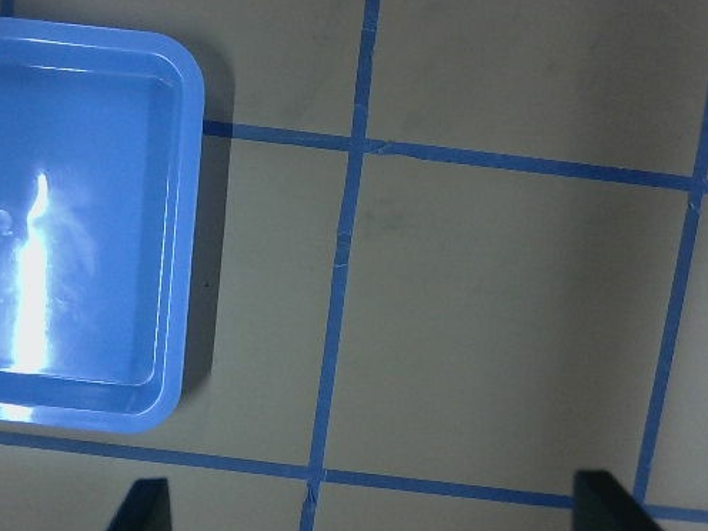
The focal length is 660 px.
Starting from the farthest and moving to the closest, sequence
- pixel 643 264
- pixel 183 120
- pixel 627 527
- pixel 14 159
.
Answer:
pixel 643 264 > pixel 14 159 > pixel 183 120 > pixel 627 527

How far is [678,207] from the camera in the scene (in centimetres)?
47.2

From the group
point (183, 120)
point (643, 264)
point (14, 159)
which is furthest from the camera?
point (643, 264)

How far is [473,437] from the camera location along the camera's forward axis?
49.0 cm

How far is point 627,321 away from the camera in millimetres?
483

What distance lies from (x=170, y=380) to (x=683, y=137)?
0.386 m

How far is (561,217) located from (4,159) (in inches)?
15.25

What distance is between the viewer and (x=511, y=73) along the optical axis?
0.453 metres

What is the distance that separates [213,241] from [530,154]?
0.227 m

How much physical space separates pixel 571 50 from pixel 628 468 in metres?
0.302

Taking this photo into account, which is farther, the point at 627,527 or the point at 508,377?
the point at 508,377

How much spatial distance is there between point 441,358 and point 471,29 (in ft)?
0.750

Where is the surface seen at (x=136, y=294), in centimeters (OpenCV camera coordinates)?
(-15.4, 2.1, 46.2)

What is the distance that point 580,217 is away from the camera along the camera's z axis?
0.470 meters

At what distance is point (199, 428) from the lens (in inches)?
18.86

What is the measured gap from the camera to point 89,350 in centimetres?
46.6

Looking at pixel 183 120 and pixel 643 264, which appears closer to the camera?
pixel 183 120

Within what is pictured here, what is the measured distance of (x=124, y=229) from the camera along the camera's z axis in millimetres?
455

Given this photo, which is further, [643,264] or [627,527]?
[643,264]

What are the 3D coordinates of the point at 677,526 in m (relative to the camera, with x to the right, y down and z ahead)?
(0.239, 0.193, 0.508)

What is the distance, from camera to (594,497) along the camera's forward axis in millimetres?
138

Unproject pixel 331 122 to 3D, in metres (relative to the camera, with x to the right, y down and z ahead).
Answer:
(-0.015, -0.098, 0.452)

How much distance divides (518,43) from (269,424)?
31.8 centimetres
